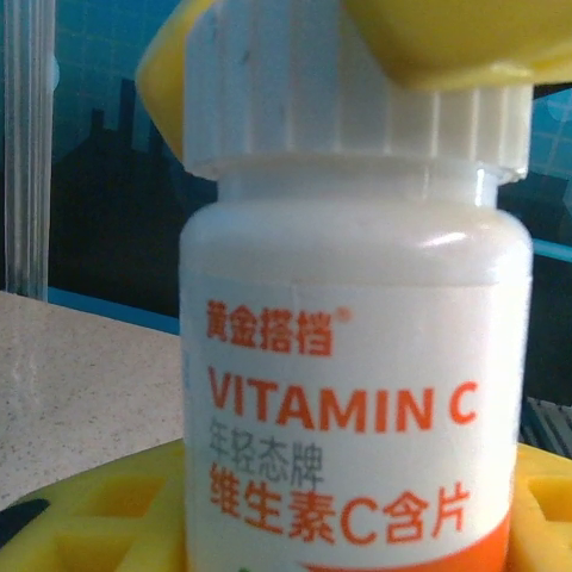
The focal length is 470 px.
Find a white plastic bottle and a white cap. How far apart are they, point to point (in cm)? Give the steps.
White plastic bottle: pixel (356, 268), depth ≈ 4.6 cm
White cap: pixel (285, 80), depth ≈ 4.7 cm
Difference in the image plane ≈ 2.1 cm
Depth difference = 4.7 − 4.6 = 0.1 cm
Total distance = √(difference in the image plane² + depth difference²) = √(2.1² + 0.1²) = 2.1 cm
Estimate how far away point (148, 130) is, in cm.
60.0
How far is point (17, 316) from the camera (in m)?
0.565
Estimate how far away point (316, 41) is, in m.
0.046
